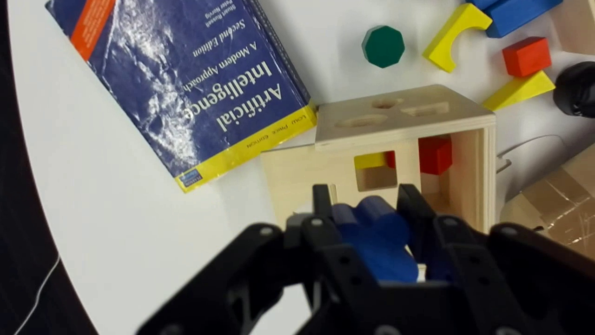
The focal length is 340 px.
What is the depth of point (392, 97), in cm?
37.7
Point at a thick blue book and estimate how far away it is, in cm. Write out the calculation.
Position in the image: (186, 88)
Edges: (115, 99), (266, 17)
Span in the image = sqrt((266 - 115)^2 + (99 - 17)^2) = 172 px
Physical span ≈ 18.8 cm
Distance = focal length * physical span / span in the image = 340 * 18.8 / 172 = 37.2 cm
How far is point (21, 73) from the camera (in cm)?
42.2
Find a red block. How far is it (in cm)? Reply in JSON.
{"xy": [433, 156], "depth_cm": 34.6}
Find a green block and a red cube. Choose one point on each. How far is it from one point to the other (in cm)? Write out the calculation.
Green block: at (383, 46), depth ≈ 34.2 cm
Red cube: at (526, 56), depth ≈ 34.9 cm
Gap in the image plane ≈ 14.8 cm
Depth gap = 34.9 - 34.2 = 0.7 cm
Straight-line distance = sqrt(gap in the image plane^2 + depth gap^2) = sqrt(14.8^2 + 0.7^2) = 14.8 cm
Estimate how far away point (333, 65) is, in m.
0.394
